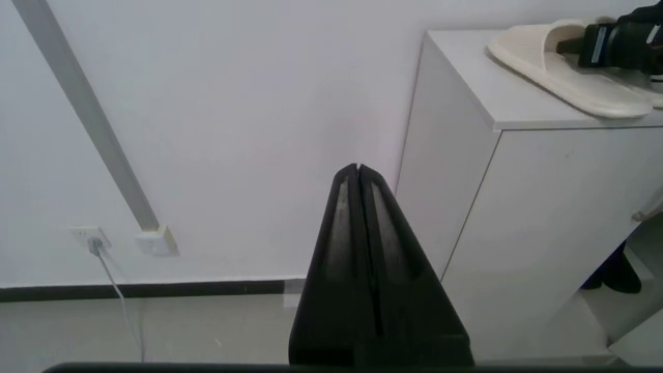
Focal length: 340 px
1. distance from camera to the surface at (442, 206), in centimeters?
46.1 centimeters
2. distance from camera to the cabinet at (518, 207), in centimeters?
37.2 centimeters
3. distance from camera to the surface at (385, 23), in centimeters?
49.5 centimeters
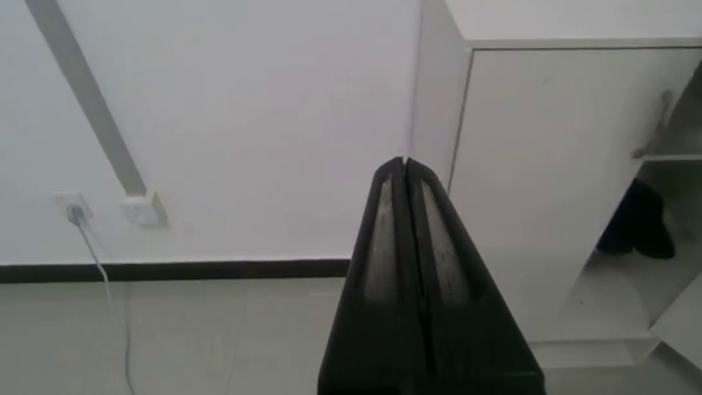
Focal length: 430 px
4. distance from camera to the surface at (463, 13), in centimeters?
42.7 centimeters
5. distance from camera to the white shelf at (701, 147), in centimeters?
58.6 centimeters
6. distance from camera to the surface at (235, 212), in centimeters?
92.2 centimeters
